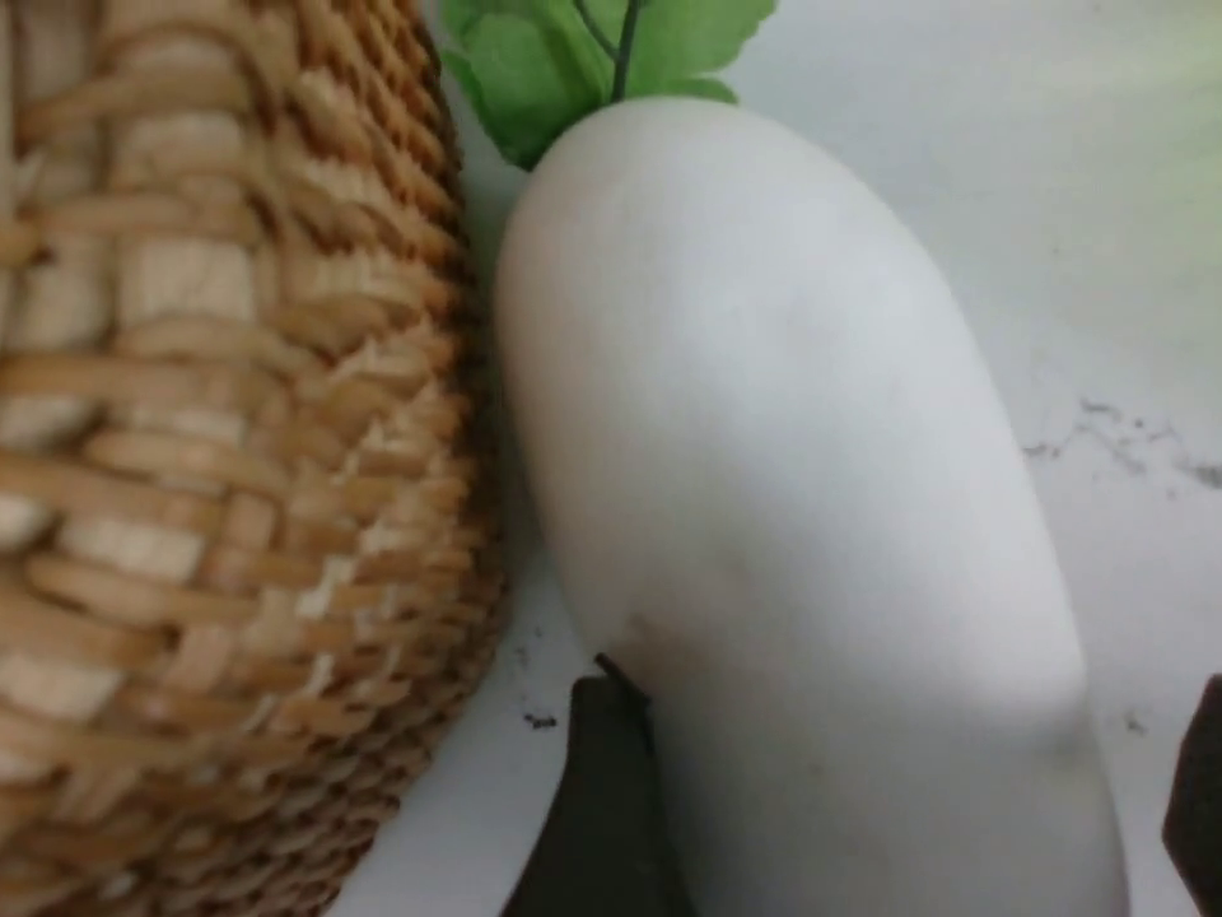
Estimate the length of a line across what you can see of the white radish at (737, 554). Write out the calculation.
Physical span ≈ 4.6 cm
Edge pixels: (572, 609), (1023, 460)
Span in pixels = √((1023 - 572)² + (609 - 460)²) = 475 px
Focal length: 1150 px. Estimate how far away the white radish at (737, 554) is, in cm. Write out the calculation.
Distance from the camera = focal length · physical span / span in pixels = 1150 · 4.6 / 475 = 11.1 cm
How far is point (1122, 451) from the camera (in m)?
0.155
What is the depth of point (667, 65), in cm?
14.1
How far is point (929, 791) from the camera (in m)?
0.102
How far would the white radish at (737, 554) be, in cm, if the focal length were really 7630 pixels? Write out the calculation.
Distance from the camera = focal length · physical span / span in pixels = 7630 · 4.6 / 475 = 73.9 cm
